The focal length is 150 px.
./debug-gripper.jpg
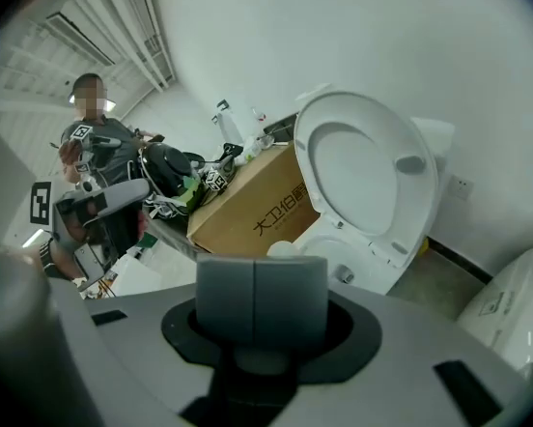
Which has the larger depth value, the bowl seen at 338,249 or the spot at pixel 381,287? bowl seen at 338,249
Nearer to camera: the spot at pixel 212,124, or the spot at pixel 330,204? spot at pixel 330,204
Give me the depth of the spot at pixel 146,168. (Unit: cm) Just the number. 54.6
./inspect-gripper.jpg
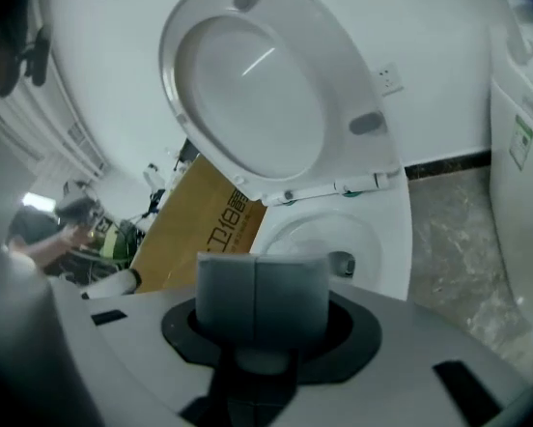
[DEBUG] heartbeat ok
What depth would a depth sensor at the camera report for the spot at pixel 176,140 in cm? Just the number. 77.2
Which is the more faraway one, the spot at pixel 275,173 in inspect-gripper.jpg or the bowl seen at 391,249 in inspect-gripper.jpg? spot at pixel 275,173 in inspect-gripper.jpg
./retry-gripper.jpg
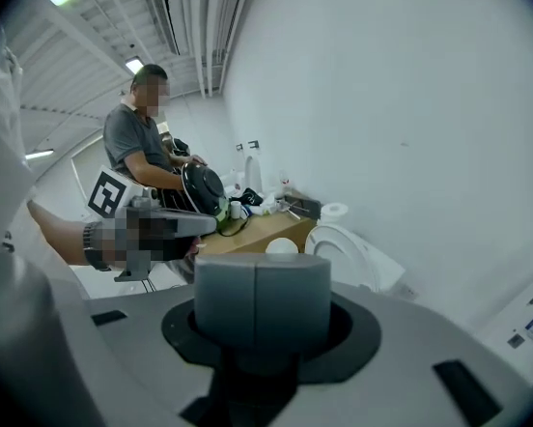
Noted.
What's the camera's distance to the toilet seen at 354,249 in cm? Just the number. 37.8
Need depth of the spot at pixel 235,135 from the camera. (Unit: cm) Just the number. 270.8
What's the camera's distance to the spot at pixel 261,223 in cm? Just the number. 90.3
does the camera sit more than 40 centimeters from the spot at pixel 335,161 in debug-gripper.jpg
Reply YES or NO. NO
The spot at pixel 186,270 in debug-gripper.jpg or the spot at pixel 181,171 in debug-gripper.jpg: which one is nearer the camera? spot at pixel 181,171 in debug-gripper.jpg
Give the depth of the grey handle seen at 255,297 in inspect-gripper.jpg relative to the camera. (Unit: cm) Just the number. 6.8
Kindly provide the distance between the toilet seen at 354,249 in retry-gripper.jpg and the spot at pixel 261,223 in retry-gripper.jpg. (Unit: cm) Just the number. 59.9
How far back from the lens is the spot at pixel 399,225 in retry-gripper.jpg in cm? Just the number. 45.2
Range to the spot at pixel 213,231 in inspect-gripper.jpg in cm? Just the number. 52.2
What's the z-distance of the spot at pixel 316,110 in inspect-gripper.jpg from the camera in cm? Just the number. 15.2
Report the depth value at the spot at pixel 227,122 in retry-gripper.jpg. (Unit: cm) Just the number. 293.3
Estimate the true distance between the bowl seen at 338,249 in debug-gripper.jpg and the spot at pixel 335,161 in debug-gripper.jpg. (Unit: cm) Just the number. 38.4
